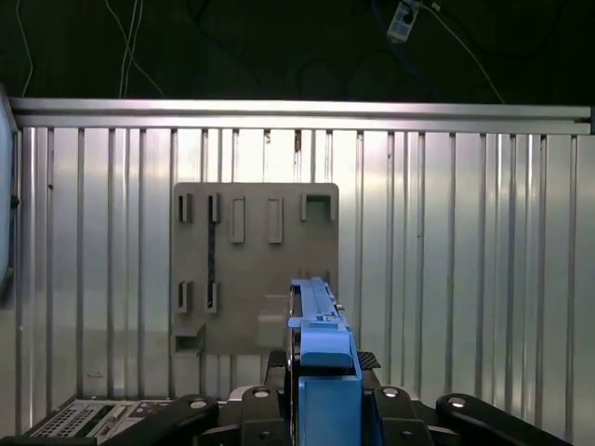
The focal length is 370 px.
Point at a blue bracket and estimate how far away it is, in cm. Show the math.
Pixel: (331, 397)
Edges: (301, 364), (357, 360)
Size in pixels = sqrt((357 - 301)^2 + (364 - 360)^2) = 56 px
Real size: about 2.0 cm
Depth = focal length * real size / size in pixels = 370 * 2.0 / 56 = 13.2 cm
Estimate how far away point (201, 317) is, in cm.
46.7
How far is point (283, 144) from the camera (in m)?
0.475
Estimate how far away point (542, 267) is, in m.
0.478
